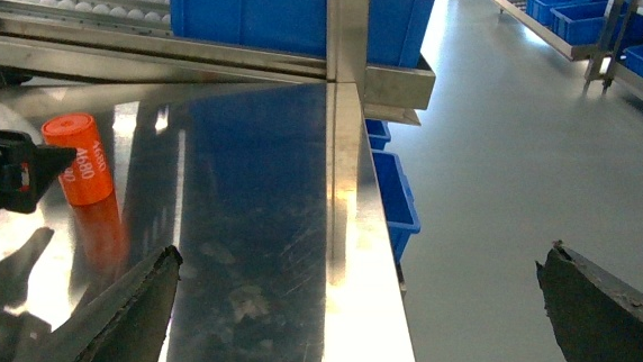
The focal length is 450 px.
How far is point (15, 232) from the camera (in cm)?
42.3
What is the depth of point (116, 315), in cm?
7.9
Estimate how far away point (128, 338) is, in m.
0.082
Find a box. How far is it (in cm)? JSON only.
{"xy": [397, 199], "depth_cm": 122.1}
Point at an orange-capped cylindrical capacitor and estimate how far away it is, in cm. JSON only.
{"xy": [85, 181], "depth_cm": 44.8}
